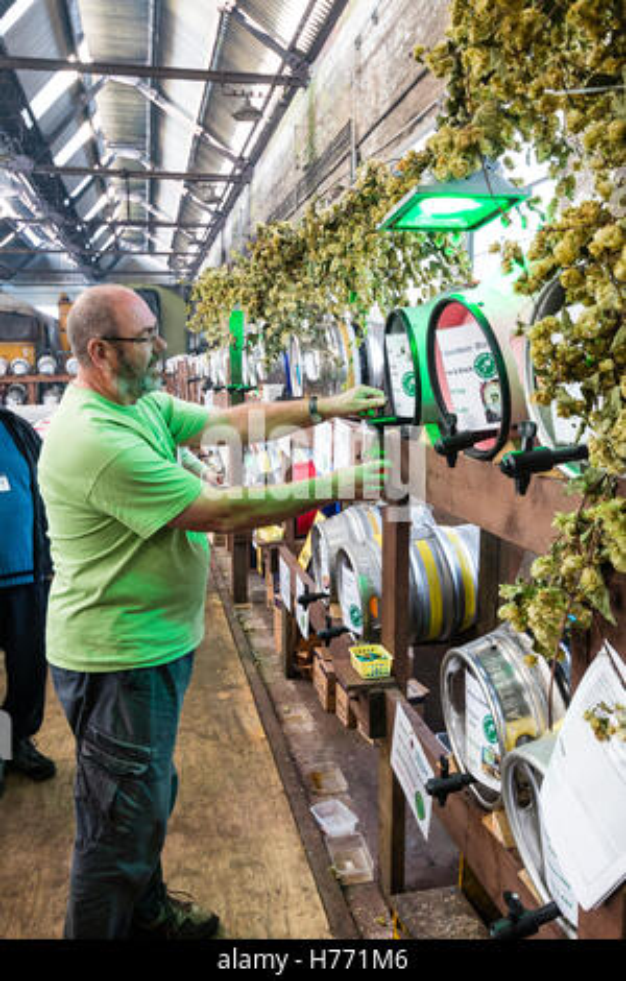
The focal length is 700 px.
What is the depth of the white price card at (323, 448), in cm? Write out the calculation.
Opposite edges: (323, 422), (322, 474)
Actual span ≈ 16.7 cm
Span in pixels = √((323 - 322)² + (474 - 422)²) = 52 px
Distance = focal length × actual span / span in pixels = 700 × 16.7 / 52 = 224.8 cm
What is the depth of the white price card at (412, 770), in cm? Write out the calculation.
Opposite edges: (398, 701), (427, 840)
Actual span ≈ 33.8 cm
Span in pixels = √((427 - 398)² + (840 - 701)²) = 142 px
Distance = focal length × actual span / span in pixels = 700 × 33.8 / 142 = 166.6 cm
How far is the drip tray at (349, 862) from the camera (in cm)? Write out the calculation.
Opposite edges: (346, 836), (355, 884)
Actual span ≈ 16.0 cm
Span in pixels = √((355 - 346)² + (884 - 836)²) = 49 px
Distance = focal length × actual span / span in pixels = 700 × 16.0 / 49 = 228.6 cm
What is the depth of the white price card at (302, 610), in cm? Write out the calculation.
Opposite edges: (300, 577), (302, 637)
Actual span ≈ 21.5 cm
Span in pixels = √((302 - 300)² + (637 - 577)²) = 60 px
Distance = focal length × actual span / span in pixels = 700 × 21.5 / 60 = 250.8 cm
